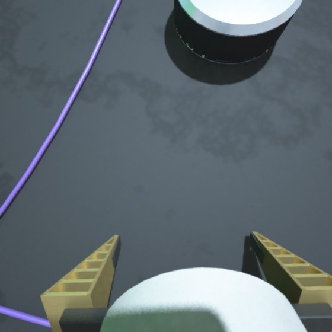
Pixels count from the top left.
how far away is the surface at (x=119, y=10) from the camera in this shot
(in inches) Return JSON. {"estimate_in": 6.7}
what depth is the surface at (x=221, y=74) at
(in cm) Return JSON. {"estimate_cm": 15.8}
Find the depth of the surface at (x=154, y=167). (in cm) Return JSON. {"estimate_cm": 14.7}
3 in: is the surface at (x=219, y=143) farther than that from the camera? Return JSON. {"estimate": true}
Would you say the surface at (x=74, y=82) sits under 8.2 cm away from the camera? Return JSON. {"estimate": false}
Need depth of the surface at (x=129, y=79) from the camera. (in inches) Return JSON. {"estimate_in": 6.3}
